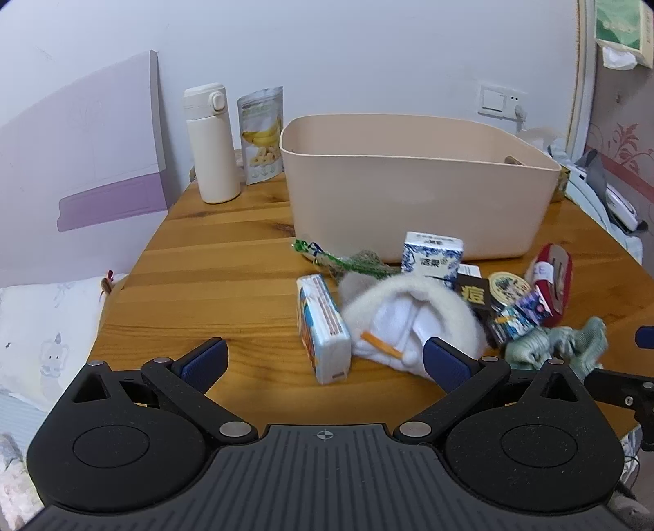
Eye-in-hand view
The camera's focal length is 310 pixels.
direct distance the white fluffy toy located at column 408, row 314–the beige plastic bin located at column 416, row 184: 4.3 inches
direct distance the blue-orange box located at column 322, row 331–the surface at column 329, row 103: 24.4 inches
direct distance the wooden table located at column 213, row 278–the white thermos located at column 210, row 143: 8.2 inches
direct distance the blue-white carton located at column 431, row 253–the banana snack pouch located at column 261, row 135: 14.3 inches
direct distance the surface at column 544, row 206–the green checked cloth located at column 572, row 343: 6.0 inches
